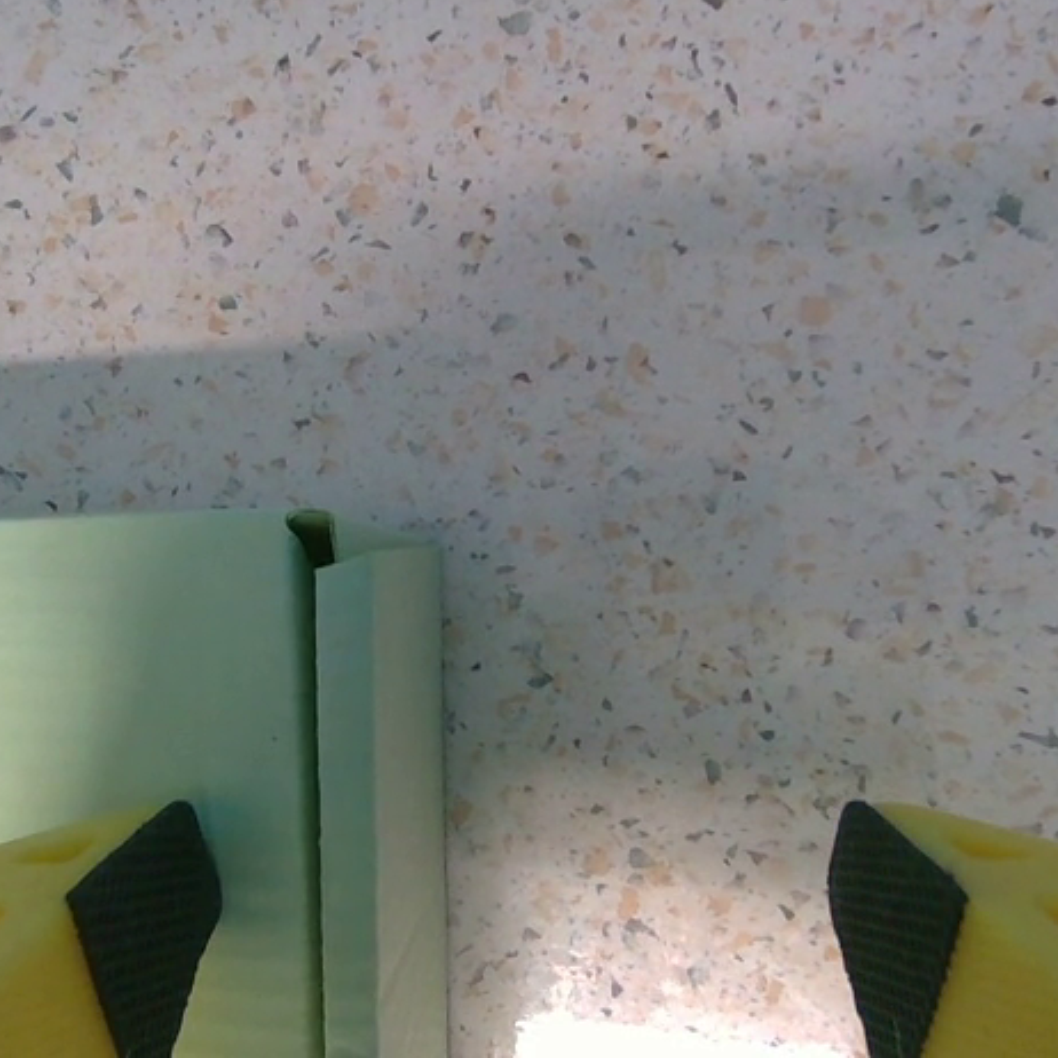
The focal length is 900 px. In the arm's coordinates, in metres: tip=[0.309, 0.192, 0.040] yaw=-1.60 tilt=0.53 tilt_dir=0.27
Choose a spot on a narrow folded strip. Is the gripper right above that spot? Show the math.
Narrow folded strip: pixel (379, 784)
Going straight down, the gripper lands at: (554, 775)
Gap right in the picture ~ -0.015 m
Gap up in the picture ~ 0.006 m
Picture right, in the arm's axes = (cos(yaw), sin(yaw)) = (cos(-1.60), sin(-1.60)) = (-0.029, -1.000)
Picture up, in the arm's axes = (-sin(yaw), cos(yaw)) = (1.000, -0.029)
Move = gap right * picture right + gap up * picture up = -0.015 * (-0.029, -1.000) + 0.006 * (1.000, -0.029) = (0.006, 0.015) m
New position = tip + move = (0.309, 0.192) + (0.006, 0.015) = (0.315, 0.207) m
Distance to move = sqrt(0.006**2 + 0.015**2) = 0.016 m
Lined up (within 0.02 m)? 0.016 < 0.02, so yes
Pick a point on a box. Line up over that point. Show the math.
Box: pixel (21, 692)
Going straight down, the gripper lands at: (554, 775)
Gap right in the picture ~ -0.057 m
Gap up in the picture ~ 0.015 m
Picture right, in the arm's axes = (cos(yaw), sin(yaw)) = (cos(-1.60), sin(-1.60)) = (-0.029, -1.000)
Picture up, in the arm's axes = (-sin(yaw), cos(yaw)) = (1.000, -0.029)
Move = gap right * picture right + gap up * picture up = -0.057 * (-0.029, -1.000) + 0.015 * (1.000, -0.029) = (0.017, 0.057) m
New position = tip + move = (0.309, 0.192) + (0.017, 0.057) = (0.326, 0.249) m
Distance to move = sqrt(0.017**2 + 0.057**2) = 0.059 m
Lined up before the move (within 0.02 m)? 0.059 >= 0.02, so no
